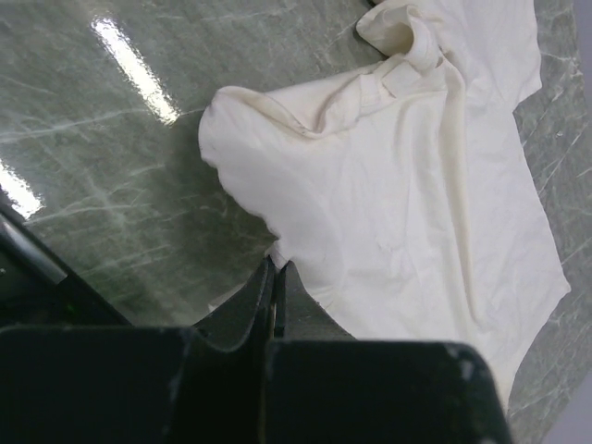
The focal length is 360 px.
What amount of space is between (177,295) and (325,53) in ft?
0.852

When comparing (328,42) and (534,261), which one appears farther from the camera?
(534,261)

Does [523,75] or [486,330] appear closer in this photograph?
[523,75]

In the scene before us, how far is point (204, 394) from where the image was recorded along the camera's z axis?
0.043m

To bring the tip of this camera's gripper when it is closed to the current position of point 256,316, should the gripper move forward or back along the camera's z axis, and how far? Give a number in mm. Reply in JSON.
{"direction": "back", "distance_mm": 62}

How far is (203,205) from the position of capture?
0.311 meters

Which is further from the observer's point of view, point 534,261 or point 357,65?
point 534,261

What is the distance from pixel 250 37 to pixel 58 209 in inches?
7.97

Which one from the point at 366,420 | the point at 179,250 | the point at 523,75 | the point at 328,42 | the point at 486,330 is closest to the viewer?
the point at 366,420

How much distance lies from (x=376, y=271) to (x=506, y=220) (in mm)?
272

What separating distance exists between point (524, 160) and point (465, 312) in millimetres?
232

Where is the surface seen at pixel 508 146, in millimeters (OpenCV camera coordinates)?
(289, -105, 486)

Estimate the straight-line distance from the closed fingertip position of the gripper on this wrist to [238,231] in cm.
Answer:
18.8

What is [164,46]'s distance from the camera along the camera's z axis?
27.2cm

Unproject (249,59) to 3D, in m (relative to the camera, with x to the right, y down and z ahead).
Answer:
(-0.038, -0.140, 0.305)

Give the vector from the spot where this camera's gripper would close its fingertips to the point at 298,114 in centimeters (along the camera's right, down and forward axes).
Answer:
(0.9, -10.0, 12.2)

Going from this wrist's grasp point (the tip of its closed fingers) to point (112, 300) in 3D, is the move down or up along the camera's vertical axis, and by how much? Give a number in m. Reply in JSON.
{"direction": "down", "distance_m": 0.043}

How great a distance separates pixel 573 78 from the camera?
55.4 cm

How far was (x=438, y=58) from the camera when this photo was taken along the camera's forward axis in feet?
1.174

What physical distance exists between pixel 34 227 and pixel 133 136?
3.73 inches

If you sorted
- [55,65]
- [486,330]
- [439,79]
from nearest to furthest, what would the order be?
[55,65]
[439,79]
[486,330]

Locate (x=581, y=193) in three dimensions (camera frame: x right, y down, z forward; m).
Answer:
(0.511, -0.054, 0.638)

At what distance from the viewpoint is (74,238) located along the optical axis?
0.879ft

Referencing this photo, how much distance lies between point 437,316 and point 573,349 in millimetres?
514

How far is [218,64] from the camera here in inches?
11.57

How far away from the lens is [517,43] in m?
0.467

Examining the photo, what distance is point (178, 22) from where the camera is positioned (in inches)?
10.77
